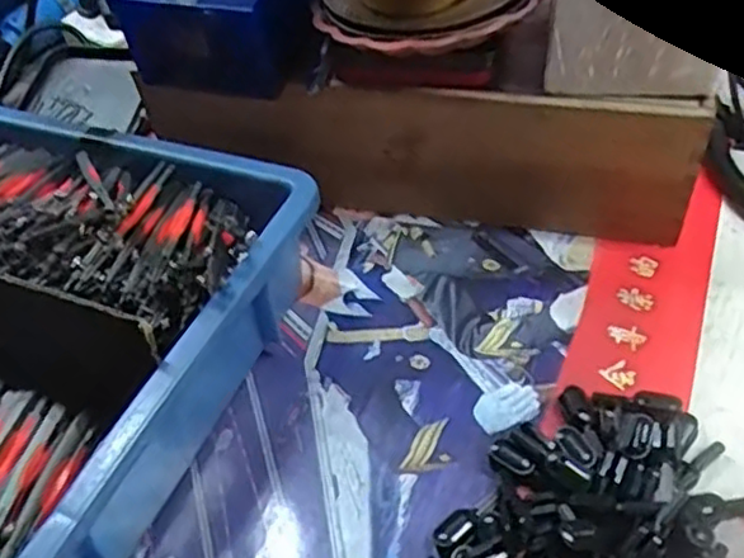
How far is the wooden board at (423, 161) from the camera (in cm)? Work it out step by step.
Edge pixels: (156, 133), (700, 168)
Actual size ≈ 33.1 cm
Size in the image = √((700 - 156)² + (168 - 133)²) = 545 px
Focal length ≈ 770 px
Depth = focal length × actual size / size in the image = 770 × 33.1 / 545 = 46.8 cm
